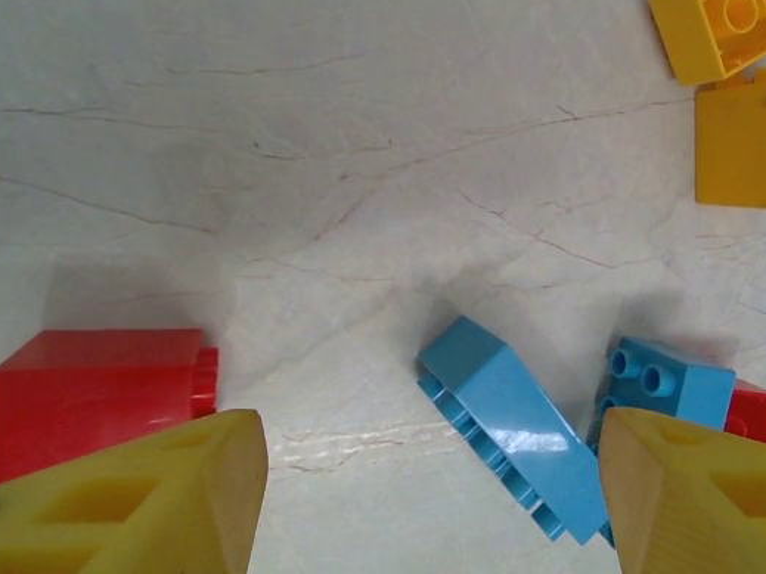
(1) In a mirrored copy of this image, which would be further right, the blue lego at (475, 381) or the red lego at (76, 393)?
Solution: the red lego
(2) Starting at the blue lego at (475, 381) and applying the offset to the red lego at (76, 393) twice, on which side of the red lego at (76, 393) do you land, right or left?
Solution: left
